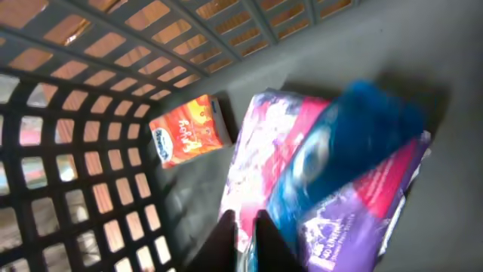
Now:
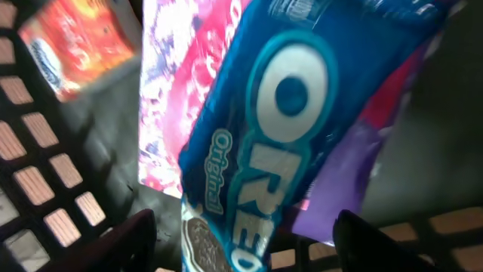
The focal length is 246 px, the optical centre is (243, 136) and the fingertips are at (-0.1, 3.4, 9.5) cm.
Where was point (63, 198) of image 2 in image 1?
[148, 238]
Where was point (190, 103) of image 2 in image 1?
[265, 190]
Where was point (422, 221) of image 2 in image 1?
out of view
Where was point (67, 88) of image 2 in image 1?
[171, 160]
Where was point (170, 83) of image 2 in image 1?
[251, 175]
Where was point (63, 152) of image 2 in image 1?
[152, 202]
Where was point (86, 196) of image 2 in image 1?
[161, 239]
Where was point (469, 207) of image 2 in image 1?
out of view
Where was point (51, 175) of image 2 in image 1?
[144, 219]
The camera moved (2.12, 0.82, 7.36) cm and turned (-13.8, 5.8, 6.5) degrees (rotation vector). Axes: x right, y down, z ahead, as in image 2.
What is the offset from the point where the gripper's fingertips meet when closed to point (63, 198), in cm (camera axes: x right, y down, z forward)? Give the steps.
In image 1: (148, 238)
Lens distortion: small
Corrected for the turn = (148, 238) rotated by (13.8, -5.8, -6.5) degrees = (135, 187)
Disparity in x = 135 − 63 = 72 px
Pixels from centre = 135 − 243 = -108 px
Depth = (focal length × move right − pixels from centre × move ahead) / disparity = (246 × 2.12 − (-108) × 7.36) / 72 = (521.52 − (-794.88)) / 72 = 1316.4 / 72 = 18.3 cm
Right of the camera ≈ -13.6 cm
Down from the camera ≈ 4.6 cm
From the fingertips = (right, down, depth) − fingertips = (-13.6, 4.6, 18.3) − (-0.1, 3.4, 9.5) = (-13.5, 1.2, 8.8) cm
Would the fingertips close on that exact spot? no
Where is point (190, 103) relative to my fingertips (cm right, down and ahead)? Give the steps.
In image 1: (265, 190)
Lens distortion: small
Corrected for the turn = (265, 190) rotated by (13.8, -5.8, -6.5) degrees = (242, 129)
Disparity in x = 242 − 190 = 52 px
Pixels from centre = 242 − 243 = -1 px
Depth = (focal length × move right − pixels from centre × move ahead) / disparity = (246 × 2.12 − (-1) × 7.36) / 52 = (521.52 − (-7.36)) / 52 = 528.88 / 52 = 10.2 cm
Right of the camera = (x − centre x) × depth / focal length = (190 − 243) × 10.2 / 246 = -2.2 cm
Down from the camera = (y − centre y) × depth / focal length = (103 − 136) × 10.2 / 246 = -1.4 cm
From the fingertips = (right, down, depth) − fingertips = (-2.2, -1.4, 10.2) − (-0.1, 3.4, 9.5) = (-2.1, -4.8, 0.7) cm
Would the fingertips close on that exact spot? no
